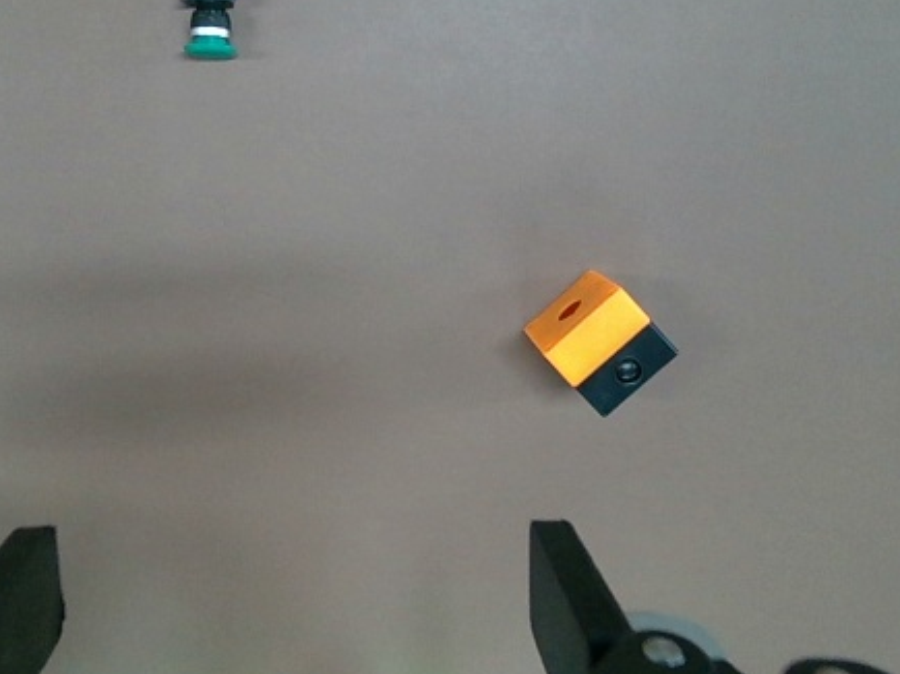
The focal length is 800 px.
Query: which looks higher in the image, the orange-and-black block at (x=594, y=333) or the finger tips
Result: The orange-and-black block at (x=594, y=333).
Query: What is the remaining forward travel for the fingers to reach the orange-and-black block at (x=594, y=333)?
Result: 39.1 cm.
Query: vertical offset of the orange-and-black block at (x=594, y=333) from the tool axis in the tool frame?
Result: Down: 4.8 cm.
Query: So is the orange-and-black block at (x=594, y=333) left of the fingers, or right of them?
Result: Right.
